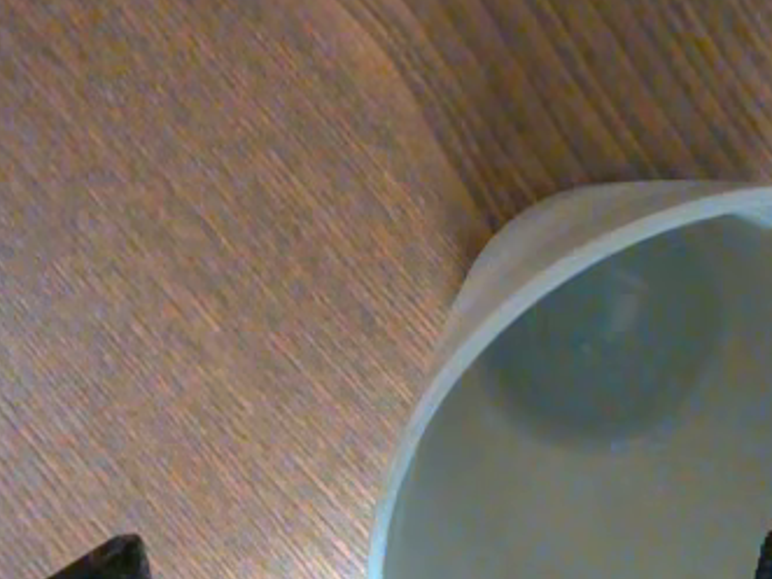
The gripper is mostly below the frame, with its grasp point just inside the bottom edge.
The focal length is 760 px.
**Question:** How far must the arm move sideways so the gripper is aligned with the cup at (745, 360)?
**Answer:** Something like 0.057 m to the right.

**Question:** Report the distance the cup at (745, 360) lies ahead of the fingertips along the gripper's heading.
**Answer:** Still 0.060 m.

